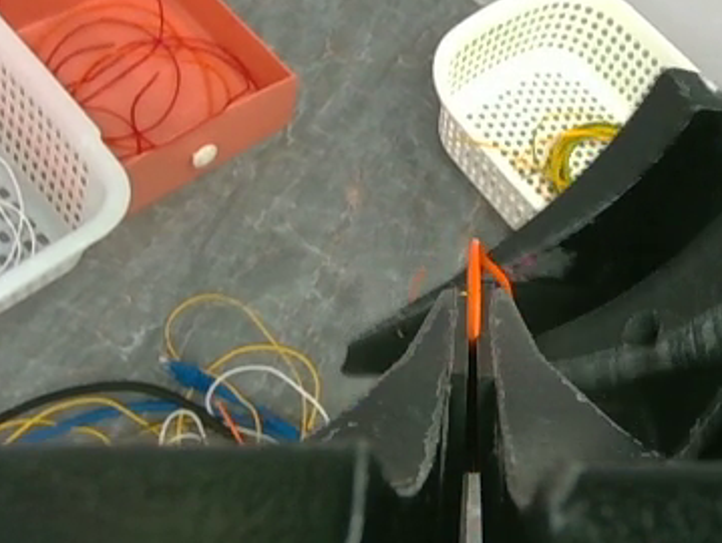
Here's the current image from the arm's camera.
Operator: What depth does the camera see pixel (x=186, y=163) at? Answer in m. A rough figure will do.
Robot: About 0.62 m.
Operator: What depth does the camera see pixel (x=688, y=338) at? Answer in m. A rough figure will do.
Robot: About 0.18 m.
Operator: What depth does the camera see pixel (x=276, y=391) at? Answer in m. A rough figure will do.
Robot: About 0.59 m.
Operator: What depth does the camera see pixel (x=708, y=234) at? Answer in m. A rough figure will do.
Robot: About 0.18 m.
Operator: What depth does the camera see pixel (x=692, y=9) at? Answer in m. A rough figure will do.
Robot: About 0.68 m.
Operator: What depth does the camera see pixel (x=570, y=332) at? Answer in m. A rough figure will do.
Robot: About 0.19 m.
